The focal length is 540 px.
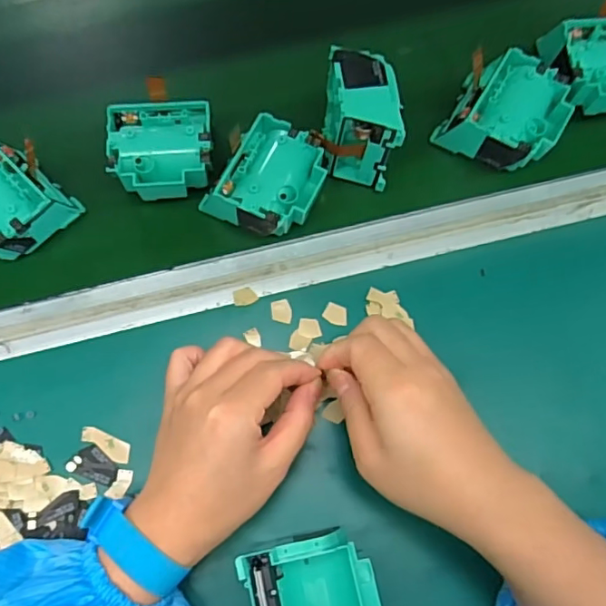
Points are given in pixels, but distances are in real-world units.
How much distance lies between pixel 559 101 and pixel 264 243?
0.241 m

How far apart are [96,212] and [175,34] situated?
179 millimetres

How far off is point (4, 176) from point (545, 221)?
0.398m

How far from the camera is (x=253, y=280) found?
0.400 m

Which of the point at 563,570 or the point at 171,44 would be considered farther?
the point at 171,44

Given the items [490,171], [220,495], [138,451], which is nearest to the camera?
[220,495]

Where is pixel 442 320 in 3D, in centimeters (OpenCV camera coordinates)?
(10.1, 1.4, 40.5)

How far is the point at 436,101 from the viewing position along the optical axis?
1.501 feet

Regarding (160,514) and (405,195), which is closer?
(160,514)

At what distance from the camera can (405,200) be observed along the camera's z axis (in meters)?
0.443

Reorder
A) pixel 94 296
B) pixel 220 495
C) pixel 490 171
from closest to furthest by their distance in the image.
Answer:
pixel 220 495
pixel 94 296
pixel 490 171

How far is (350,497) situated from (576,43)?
1.224ft

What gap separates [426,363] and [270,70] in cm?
31.3

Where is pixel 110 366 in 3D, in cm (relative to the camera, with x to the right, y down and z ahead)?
(-13.8, 4.5, 37.4)

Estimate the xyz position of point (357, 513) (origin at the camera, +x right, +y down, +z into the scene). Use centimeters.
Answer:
(3.7, 14.3, 35.7)

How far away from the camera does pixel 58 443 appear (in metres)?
0.353

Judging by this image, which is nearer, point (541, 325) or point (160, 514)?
point (160, 514)

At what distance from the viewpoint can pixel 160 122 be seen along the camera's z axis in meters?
0.402

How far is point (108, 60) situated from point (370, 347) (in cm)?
34.5

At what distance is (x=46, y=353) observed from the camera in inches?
14.68

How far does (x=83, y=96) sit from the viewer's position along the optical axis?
0.460m

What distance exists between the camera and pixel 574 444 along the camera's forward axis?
39.0cm

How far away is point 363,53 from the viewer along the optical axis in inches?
15.20
